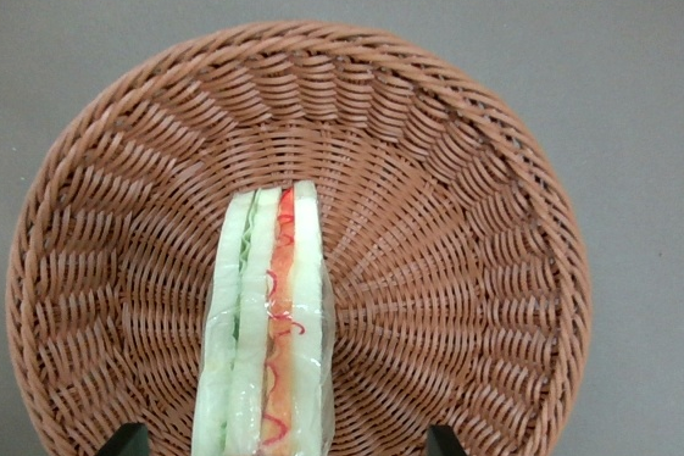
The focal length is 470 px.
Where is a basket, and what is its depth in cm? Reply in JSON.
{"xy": [457, 259], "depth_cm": 27.1}
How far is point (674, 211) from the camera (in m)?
0.282
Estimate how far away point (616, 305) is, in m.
0.290
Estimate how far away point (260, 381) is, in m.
0.180
